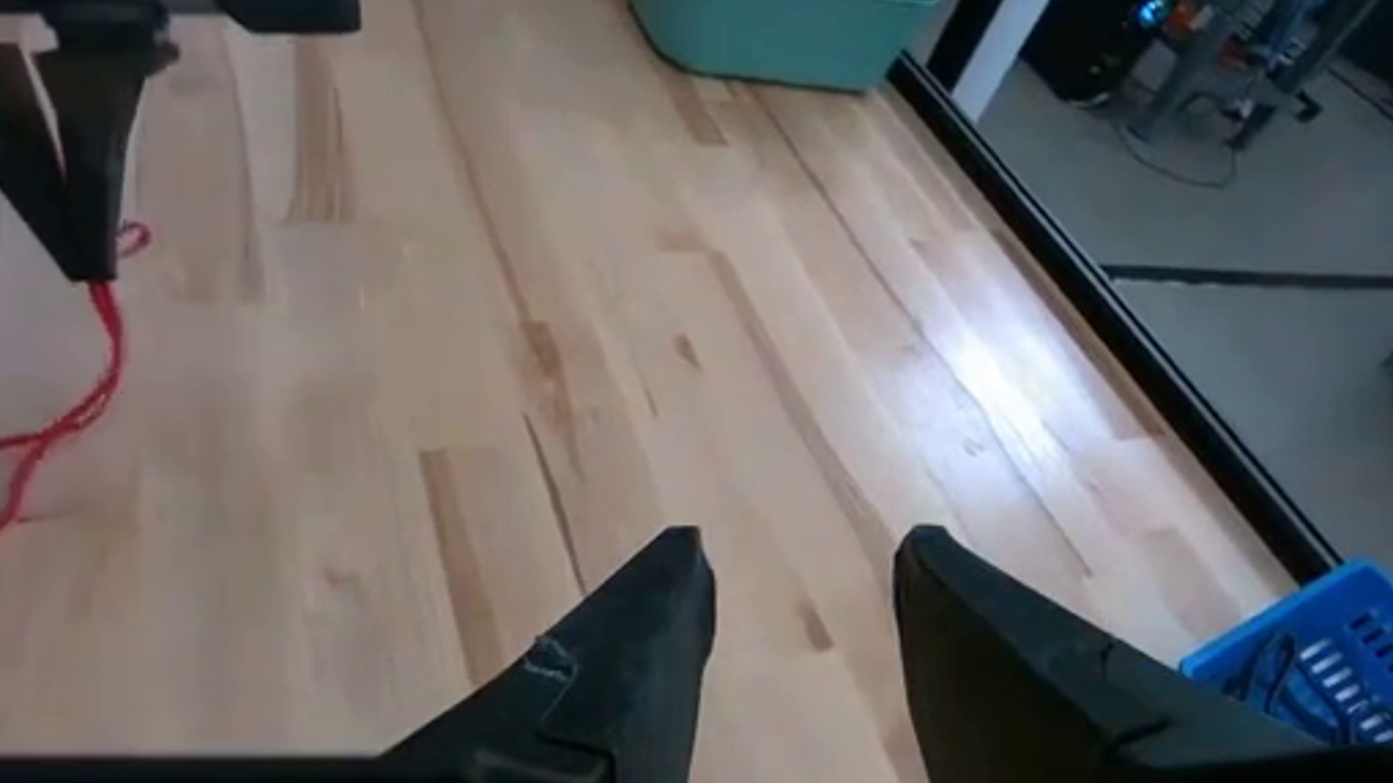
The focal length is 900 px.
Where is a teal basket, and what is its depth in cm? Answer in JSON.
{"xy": [764, 6], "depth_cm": 55.3}
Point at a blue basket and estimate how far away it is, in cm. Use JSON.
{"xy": [1388, 669], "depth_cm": 37.7}
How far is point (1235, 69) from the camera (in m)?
3.31
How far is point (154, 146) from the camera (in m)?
0.38
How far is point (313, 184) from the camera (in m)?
0.40
